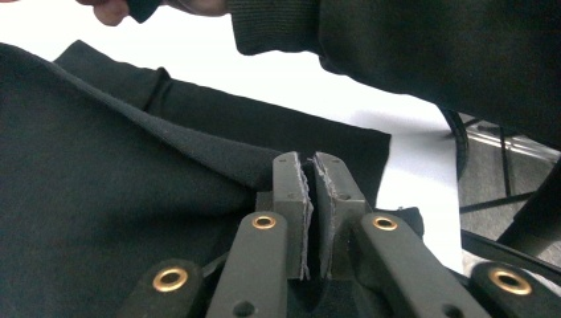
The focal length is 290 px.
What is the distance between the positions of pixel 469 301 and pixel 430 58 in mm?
148

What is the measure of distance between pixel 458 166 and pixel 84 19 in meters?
0.439

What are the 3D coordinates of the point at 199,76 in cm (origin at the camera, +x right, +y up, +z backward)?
(-8.2, 8.4, -28.9)

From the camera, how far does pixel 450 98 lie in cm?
17.8

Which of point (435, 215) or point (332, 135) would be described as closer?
point (435, 215)

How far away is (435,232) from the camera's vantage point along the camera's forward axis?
19.9cm

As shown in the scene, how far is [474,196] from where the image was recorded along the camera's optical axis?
103.6 centimetres

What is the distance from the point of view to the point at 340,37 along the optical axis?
0.161 metres

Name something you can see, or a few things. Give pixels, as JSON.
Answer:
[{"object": "black cloth", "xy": [132, 192]}]

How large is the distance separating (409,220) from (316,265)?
97mm

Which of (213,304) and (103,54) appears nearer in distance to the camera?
(213,304)

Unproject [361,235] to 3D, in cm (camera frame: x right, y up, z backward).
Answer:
(2.0, -1.9, -7.1)

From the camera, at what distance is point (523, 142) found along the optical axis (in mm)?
1218

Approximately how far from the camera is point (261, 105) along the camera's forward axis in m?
0.263

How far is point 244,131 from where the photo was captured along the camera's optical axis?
241mm

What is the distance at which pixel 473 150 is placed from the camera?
1.168 metres

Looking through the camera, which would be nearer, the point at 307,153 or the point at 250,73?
the point at 307,153
